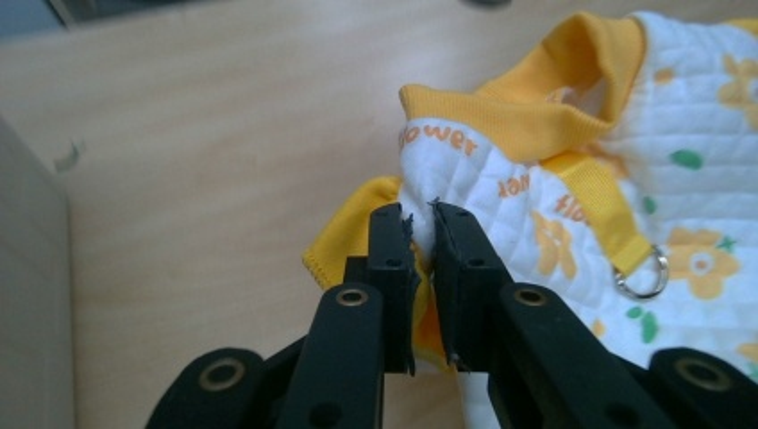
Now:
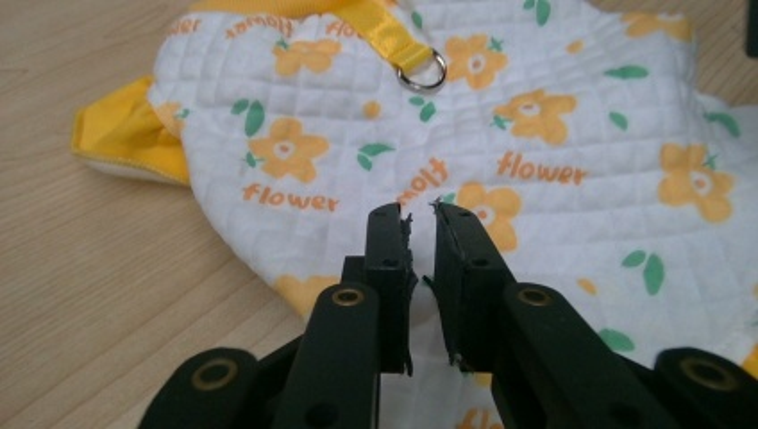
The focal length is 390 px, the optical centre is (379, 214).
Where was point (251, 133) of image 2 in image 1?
hidden
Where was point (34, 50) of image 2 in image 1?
[262, 141]
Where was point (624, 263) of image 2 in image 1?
out of view
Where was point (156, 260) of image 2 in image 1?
hidden
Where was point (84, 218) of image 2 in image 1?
[305, 322]
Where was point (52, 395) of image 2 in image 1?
out of view
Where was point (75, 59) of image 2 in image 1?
[296, 156]
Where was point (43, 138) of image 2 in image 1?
[269, 230]
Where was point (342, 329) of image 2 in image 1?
on the gripper
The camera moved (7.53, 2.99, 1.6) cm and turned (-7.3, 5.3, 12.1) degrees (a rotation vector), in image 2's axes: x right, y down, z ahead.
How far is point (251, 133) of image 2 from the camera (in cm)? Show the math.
Same point in image 1: hidden, so can't triangulate
Depth by eye ≈ 14.8 cm
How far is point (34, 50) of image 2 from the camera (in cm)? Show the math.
Same point in image 1: (262, 141)
Lens distortion: small
Without the rotation = (262, 141) rotated by (7.3, -5.3, -12.1) degrees = (198, 117)
Parallax in x = 198 - 34 = 164 px
Pixels from centre = 198 - 379 = -181 px
Depth = (focal length * move right - pixels from centre * move ahead) / parallax = (390 * 7.53 - (-181) * 1.6) / 164 = (2936.7 - (-289.6)) / 164 = 3226.3 / 164 = 19.7 cm
